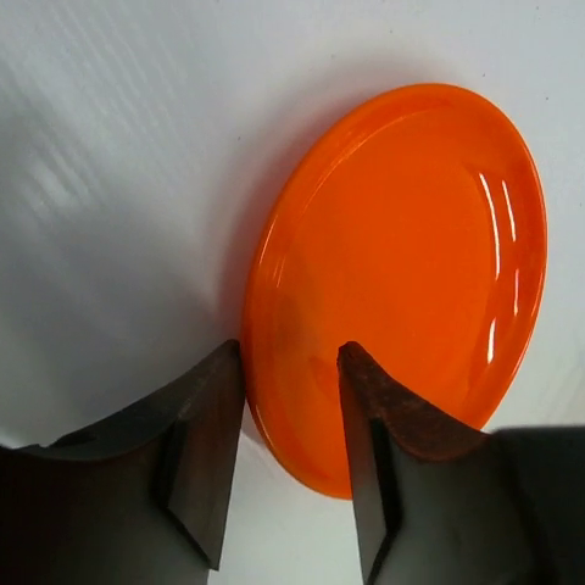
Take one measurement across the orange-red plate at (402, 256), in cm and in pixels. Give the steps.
Actual size ~ 14.3 cm
Opposite edges: (306, 485), (482, 98)
Apparent size = sqrt((482 - 306)**2 + (485 - 98)**2) = 425 px
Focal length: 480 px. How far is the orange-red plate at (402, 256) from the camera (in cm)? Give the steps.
Distance = focal length * actual size / apparent size = 480 * 14.3 / 425 = 16.2 cm
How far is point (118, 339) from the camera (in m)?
0.13
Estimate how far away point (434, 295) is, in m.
0.19
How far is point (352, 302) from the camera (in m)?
0.16
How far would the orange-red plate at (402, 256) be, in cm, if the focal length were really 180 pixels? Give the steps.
Distance = focal length * actual size / apparent size = 180 * 14.3 / 425 = 6.1 cm
